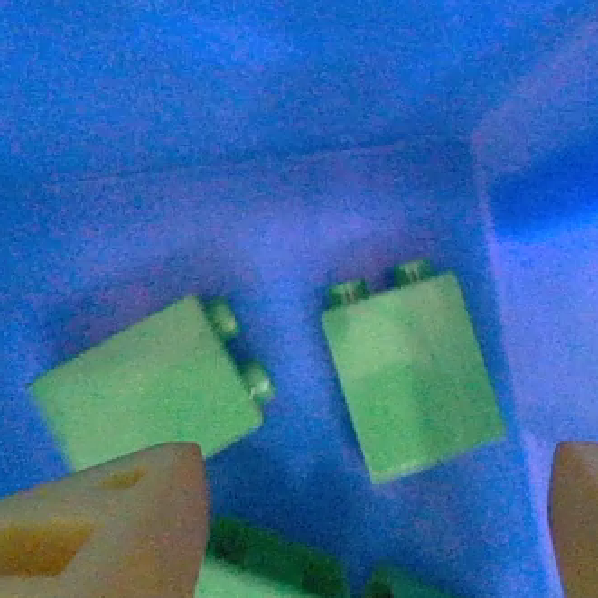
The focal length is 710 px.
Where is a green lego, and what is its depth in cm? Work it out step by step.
Location: (403, 344)
Endpoints: (386, 292), (440, 461)
Size in the image = √((440 - 386)² + (461 - 292)²) = 177 px
Real size ≈ 3.8 cm
Depth = focal length × real size / size in the image = 710 × 3.8 / 177 = 15.2 cm
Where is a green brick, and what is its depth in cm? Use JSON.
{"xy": [266, 589], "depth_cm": 13.0}
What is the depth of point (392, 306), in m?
0.156
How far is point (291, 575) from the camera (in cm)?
14.0
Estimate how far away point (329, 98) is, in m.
0.132
